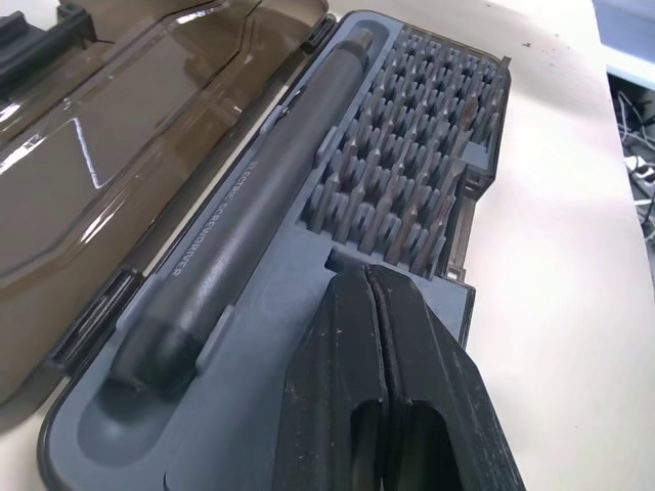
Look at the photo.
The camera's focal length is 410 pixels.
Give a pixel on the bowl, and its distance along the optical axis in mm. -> can't see any bowl
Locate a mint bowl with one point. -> not in this picture
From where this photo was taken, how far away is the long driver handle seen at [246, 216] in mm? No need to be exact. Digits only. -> 107
